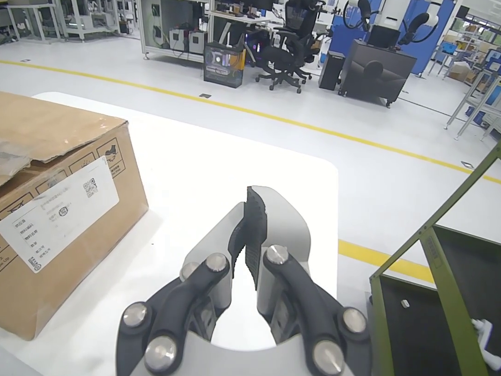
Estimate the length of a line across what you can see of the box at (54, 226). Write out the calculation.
Physical span ≈ 26.4 cm
Opposite edges: (54, 104), (54, 311)
Span in the image = 311 − 104 = 207 px
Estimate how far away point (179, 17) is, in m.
3.15
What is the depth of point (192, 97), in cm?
242.9
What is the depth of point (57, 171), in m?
0.22
